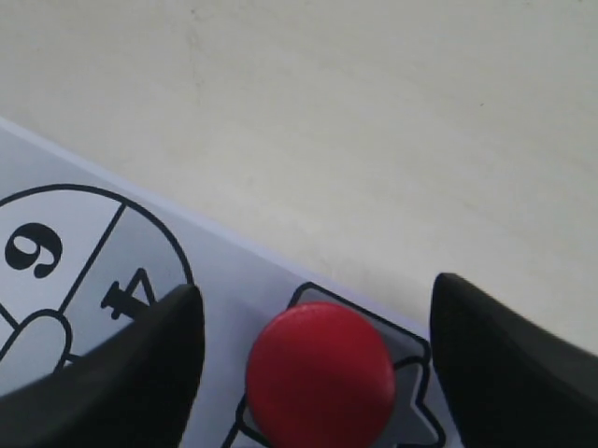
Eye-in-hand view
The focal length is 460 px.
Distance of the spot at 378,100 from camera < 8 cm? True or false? False.
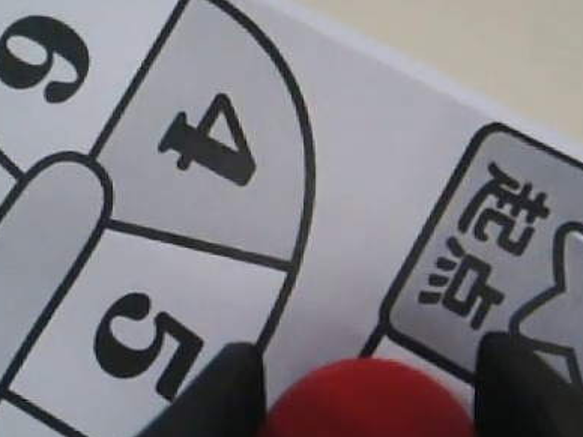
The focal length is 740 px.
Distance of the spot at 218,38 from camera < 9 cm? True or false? False.
